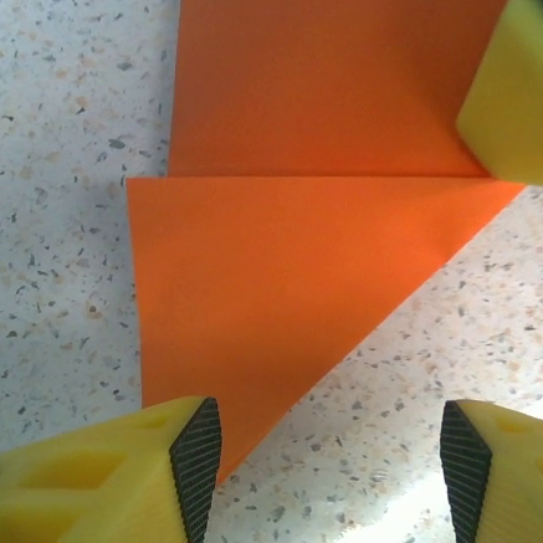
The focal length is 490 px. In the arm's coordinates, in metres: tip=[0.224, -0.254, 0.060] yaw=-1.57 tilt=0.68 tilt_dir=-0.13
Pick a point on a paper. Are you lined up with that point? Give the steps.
Paper: pixel (288, 259)
Going straight down, the gripper lands at: (313, 394)
Gap right in the image ≈ -0.009 m
Gap up in the image ≈ 0.037 m
Image right, in the arm's axes = (cos(yaw), sin(yaw)) = (cos(-1.57), sin(-1.57)) = (0.001, -1.000)
Image up, in the arm's axes = (-sin(yaw), cos(yaw)) = (1.000, 0.001)
Move = gap right × image right + gap up × image up = -0.009 × (0.001, -1.000) + 0.037 × (1.000, 0.001) = (0.037, 0.009) m
New position = tip + move = (0.224, -0.254) + (0.037, 0.009) = (0.261, -0.245) m
Distance to move = √(0.037² + 0.009²) = 0.038 m
Lined up (within 0.02 m)? 0.038 ≥ 0.02, so no
